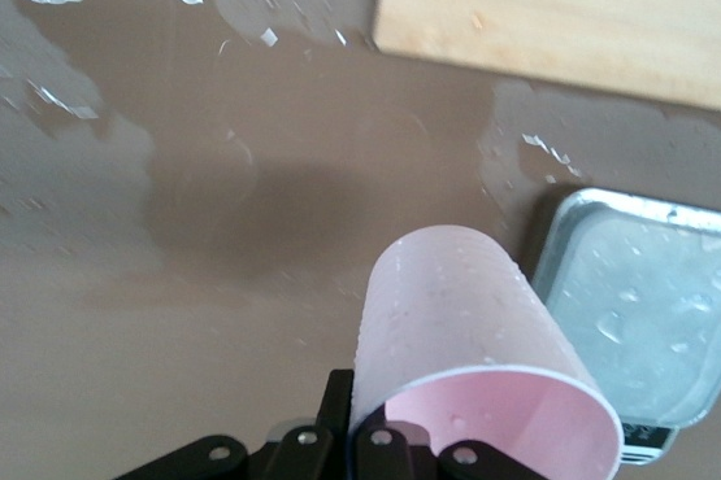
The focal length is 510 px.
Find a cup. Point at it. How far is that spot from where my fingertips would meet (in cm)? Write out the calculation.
Where the fingertips would meet: pixel (357, 418), depth ≈ 16.4 cm
Cup: pixel (464, 356), depth ≈ 11.2 cm
Forward = object depth − fingertip depth = 11.2 − 16.4 = -5.2 cm
Right of the fingertips ≈ 2.7 cm
Down from the fingertips ≈ -3.4 cm
Distance = √(forward² + right² + down²) = √((-5.2)² + 2.7² + (-3.4)²) = 6.8 cm
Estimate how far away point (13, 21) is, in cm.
26.0
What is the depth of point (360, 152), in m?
0.298
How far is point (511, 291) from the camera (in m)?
0.144
